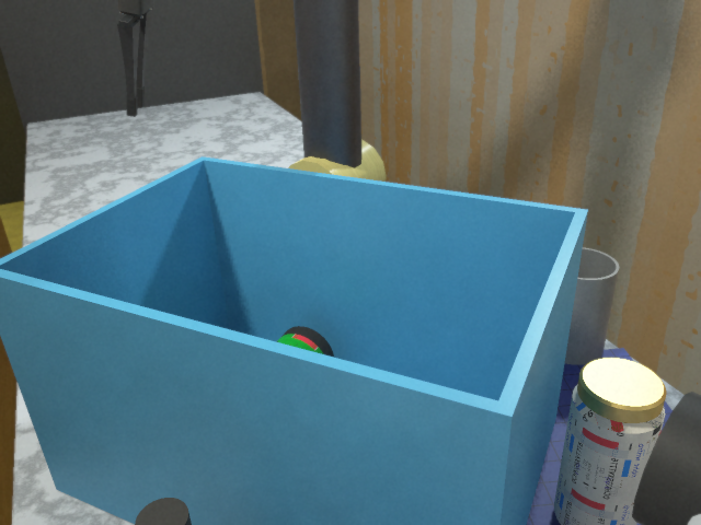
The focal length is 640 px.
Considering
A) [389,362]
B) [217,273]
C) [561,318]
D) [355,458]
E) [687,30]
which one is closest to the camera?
[355,458]

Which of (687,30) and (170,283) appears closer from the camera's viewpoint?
(170,283)

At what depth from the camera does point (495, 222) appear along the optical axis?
1.759ft

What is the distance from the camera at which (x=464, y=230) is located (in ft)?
1.81

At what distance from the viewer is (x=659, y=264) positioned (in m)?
0.98

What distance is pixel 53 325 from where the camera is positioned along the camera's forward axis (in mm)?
441

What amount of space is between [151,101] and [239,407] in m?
1.51

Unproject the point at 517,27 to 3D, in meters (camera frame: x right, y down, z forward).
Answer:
(0.304, -0.428, 1.158)

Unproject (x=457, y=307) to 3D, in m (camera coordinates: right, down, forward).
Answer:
(0.099, 0.042, 0.592)

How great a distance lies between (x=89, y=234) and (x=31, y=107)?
1293 mm

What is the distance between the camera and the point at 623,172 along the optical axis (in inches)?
39.48

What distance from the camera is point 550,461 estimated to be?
1.854 feet

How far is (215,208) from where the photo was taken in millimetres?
669

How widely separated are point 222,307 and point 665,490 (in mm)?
563

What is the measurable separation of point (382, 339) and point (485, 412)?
0.34 metres

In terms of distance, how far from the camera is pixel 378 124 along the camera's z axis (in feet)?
5.88

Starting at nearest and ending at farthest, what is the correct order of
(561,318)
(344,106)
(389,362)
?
(561,318) < (344,106) < (389,362)

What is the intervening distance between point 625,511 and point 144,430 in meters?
0.35

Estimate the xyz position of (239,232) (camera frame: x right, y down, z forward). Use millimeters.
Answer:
(-117, -32, 669)

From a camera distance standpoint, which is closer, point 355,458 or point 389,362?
point 355,458

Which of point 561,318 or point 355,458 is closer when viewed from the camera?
point 355,458

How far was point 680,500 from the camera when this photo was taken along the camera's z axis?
221 millimetres

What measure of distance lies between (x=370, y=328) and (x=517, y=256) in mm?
178
